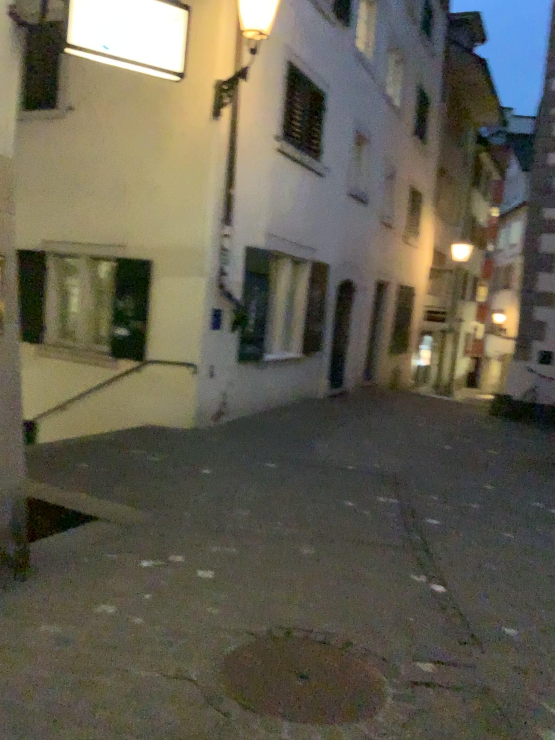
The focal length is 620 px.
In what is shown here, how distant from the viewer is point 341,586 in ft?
12.2

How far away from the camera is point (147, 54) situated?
374 cm

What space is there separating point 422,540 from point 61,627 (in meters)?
2.82

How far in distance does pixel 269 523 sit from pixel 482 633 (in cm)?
191

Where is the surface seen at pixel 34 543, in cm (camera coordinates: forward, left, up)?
(403, 158, -118)

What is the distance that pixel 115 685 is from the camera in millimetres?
2369

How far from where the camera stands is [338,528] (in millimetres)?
4816

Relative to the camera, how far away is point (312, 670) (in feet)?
8.81

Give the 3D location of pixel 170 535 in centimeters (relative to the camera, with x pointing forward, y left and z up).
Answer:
(436, 75, -122)

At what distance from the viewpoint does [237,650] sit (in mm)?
2777

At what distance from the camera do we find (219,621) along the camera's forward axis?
3053 millimetres

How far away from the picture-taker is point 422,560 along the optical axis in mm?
4285

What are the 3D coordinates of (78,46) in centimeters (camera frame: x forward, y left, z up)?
(357, 115, 182)

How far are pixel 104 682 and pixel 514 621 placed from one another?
2.25m

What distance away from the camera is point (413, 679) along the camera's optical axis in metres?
2.73
